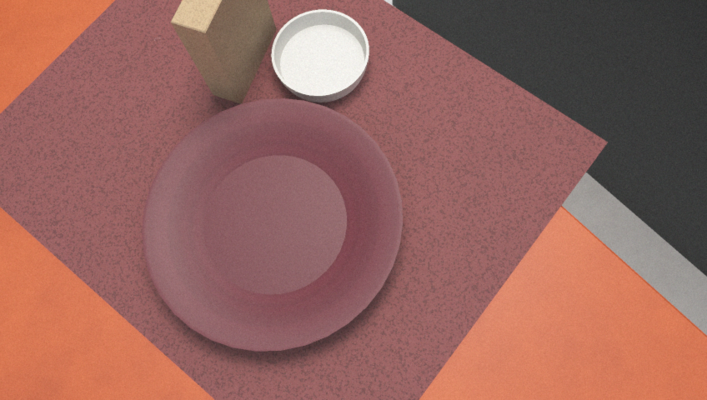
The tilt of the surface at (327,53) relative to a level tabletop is 0 deg.
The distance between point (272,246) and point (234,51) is 14.2 cm.
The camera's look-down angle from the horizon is 72 deg.
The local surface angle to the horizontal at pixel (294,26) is 80 deg.
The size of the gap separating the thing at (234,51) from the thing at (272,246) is 1.0 cm.
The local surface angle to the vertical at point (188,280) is 70 deg.
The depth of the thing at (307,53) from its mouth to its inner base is 1.4 cm.
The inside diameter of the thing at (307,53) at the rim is 7.2 cm.
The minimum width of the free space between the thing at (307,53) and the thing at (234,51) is 0.9 cm.
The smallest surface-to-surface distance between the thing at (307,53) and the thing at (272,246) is 0.6 cm.
